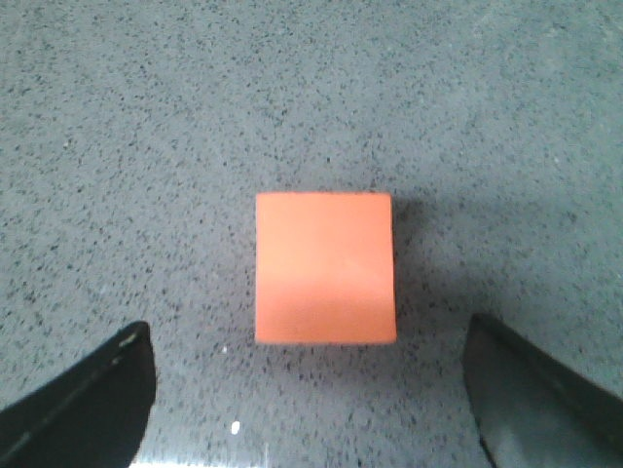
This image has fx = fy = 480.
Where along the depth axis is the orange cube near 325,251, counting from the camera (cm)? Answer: 20.6
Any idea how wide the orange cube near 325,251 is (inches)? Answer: 2.3
